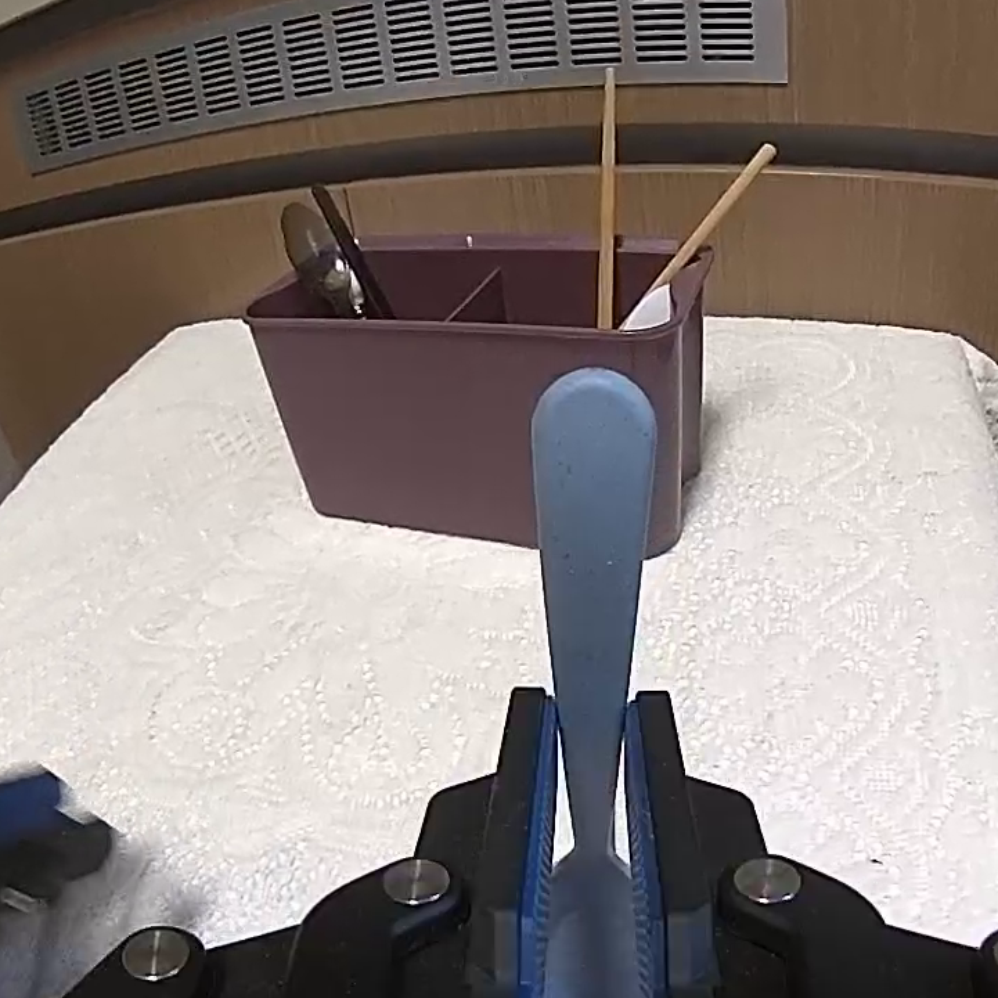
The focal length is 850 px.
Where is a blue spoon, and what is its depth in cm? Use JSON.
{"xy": [590, 424], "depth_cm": 8.5}
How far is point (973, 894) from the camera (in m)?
0.216
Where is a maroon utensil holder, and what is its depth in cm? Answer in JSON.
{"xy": [404, 418], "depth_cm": 33.9}
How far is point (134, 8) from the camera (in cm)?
46.8
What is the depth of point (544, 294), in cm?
36.9
